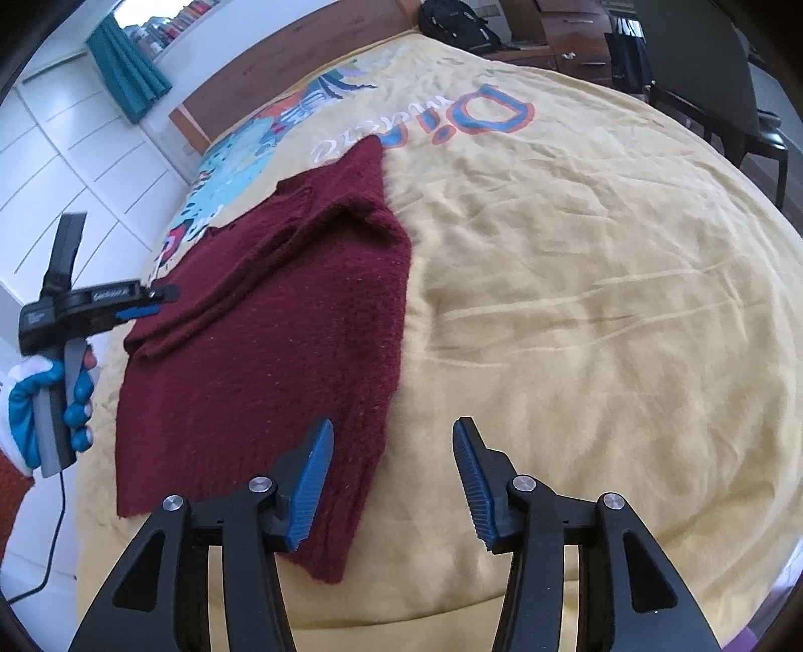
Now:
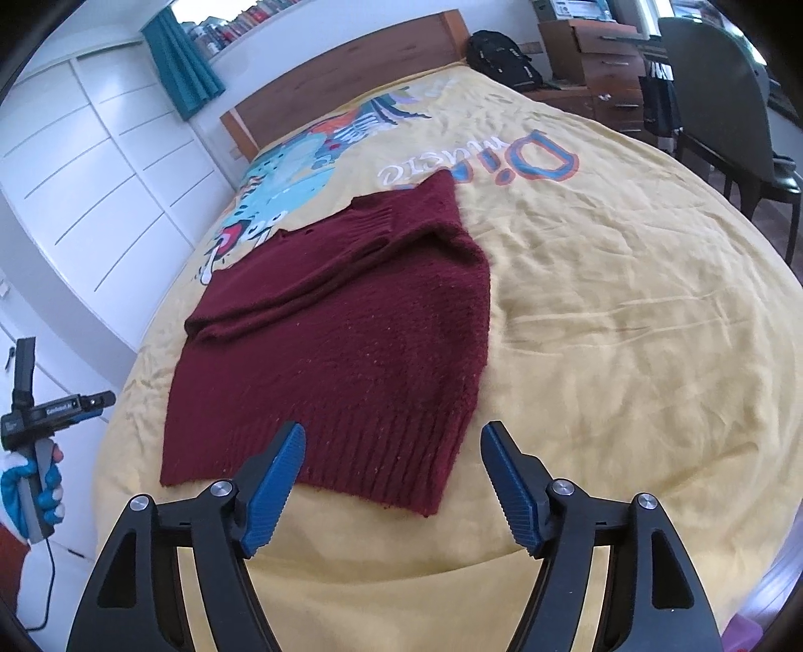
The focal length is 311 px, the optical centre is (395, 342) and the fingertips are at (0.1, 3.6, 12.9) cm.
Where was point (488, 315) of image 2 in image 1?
[402, 316]
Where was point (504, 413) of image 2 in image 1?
[423, 454]
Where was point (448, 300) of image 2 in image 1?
[354, 299]
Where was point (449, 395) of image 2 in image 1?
[348, 434]
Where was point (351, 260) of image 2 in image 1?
[259, 256]
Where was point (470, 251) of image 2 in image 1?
[386, 228]
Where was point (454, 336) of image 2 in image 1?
[358, 348]
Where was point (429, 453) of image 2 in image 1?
[326, 510]
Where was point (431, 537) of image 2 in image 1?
[346, 596]
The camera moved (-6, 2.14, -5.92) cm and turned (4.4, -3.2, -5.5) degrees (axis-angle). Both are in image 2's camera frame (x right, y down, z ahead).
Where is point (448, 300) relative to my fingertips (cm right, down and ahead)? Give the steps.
In image 1: (354, 299)
Lens distortion: small
Corrected for the turn = (354, 299) rotated by (-4.4, 3.2, 5.5) degrees = (375, 320)
Shift in x = 375 - 448 = -73 px
Pixels from centre = 375 - 395 = -20 px
Depth = (focal length · move right - pixels from centre · move ahead) / shift = (311 · (-6) - (-20) · (-5.92)) / (-73) = (-1866 - 118.4) / (-73) = -1984.4 / (-73) = 27.2 cm
Right of the camera = (x - centre x) · depth / focal length = (448 - 395) · 27.2 / 311 = 4.6 cm
Down from the camera = (y - centre y) · depth / focal length = (300 - 342) · 27.2 / 311 = -3.7 cm
Offset = (right, down, depth) - fingertips = (4.6, -3.7, 27.2) - (0.1, 3.6, 12.9) = (4.5, -7.3, 14.3) cm
Between the fingers? no
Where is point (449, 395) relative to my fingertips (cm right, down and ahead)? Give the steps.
In image 1: (348, 434)
Lens distortion: small
Corrected for the turn = (348, 434) rotated by (-4.4, 3.2, 5.5) degrees = (355, 456)
Shift in x = 355 - 449 = -94 px
Pixels from centre = 355 - 395 = -40 px
Depth = (focal length · move right - pixels from centre · move ahead) / shift = (311 · (-6) - (-40) · (-5.92)) / (-94) = (-1866 - 236.8) / (-94) = -2102.8 / (-94) = 22.4 cm
Right of the camera ≈ 4.0 cm
Down from the camera ≈ 4.0 cm
Offset = (right, down, depth) - fingertips = (4.0, 4.0, 22.4) - (0.1, 3.6, 12.9) = (3.9, 0.4, 9.5) cm
Between the fingers? no
